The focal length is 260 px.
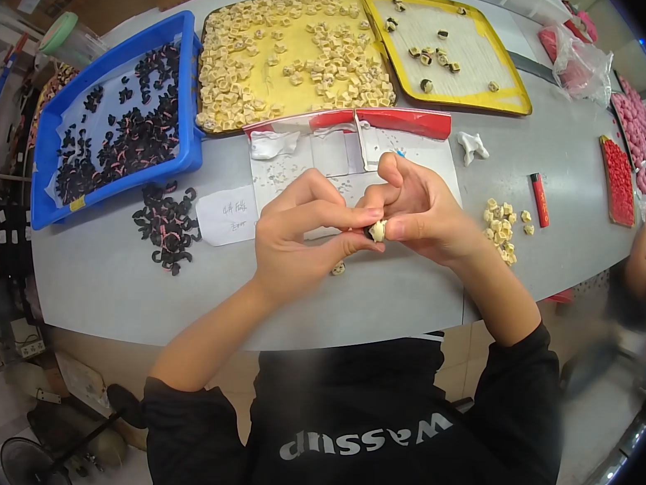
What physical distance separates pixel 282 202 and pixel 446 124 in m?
0.216

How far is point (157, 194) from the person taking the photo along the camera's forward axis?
26.3 cm

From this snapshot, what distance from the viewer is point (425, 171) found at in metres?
0.198

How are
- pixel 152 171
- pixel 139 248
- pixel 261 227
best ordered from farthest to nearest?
pixel 139 248 > pixel 152 171 > pixel 261 227

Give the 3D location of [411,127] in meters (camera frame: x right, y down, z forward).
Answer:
(0.101, -0.128, 0.254)

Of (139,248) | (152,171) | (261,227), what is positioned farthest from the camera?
(139,248)

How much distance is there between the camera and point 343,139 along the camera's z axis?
265mm

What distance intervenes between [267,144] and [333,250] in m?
0.153

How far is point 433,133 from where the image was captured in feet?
0.858

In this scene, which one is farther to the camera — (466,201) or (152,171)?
(466,201)

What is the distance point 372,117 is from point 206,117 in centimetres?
18.6

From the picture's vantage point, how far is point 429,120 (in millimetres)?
247

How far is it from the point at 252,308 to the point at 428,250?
17.3 centimetres

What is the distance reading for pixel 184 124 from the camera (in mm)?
206

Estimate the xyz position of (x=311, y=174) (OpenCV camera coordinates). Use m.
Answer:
(-0.008, -0.048, 0.175)

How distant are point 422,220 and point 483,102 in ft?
0.828

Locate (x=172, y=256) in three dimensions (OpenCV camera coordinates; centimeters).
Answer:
(-17.9, 1.7, 26.6)

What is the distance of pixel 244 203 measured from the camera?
0.271m

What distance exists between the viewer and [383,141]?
0.883ft

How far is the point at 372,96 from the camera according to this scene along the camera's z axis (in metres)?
0.256

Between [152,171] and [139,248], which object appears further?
[139,248]

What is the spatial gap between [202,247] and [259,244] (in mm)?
135
